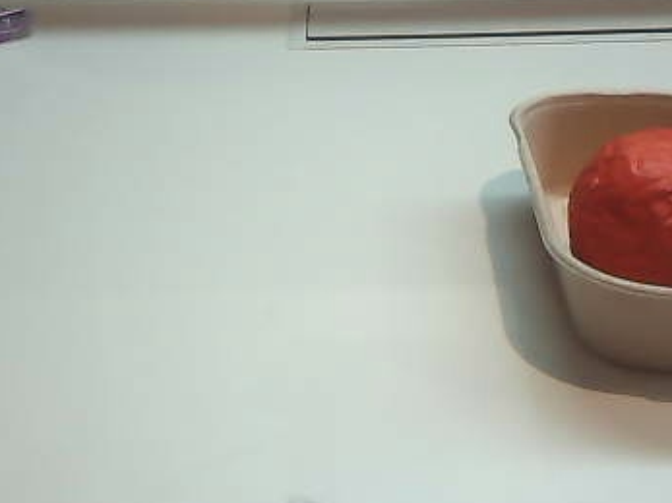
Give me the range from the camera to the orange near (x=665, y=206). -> 33.4 cm
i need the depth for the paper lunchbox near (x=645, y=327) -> 32.2 cm
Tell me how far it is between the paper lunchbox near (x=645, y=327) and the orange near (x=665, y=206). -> 4.8 cm
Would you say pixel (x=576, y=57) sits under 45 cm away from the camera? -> no
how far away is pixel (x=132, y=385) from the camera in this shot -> 34.8 cm
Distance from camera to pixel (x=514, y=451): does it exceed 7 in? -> yes
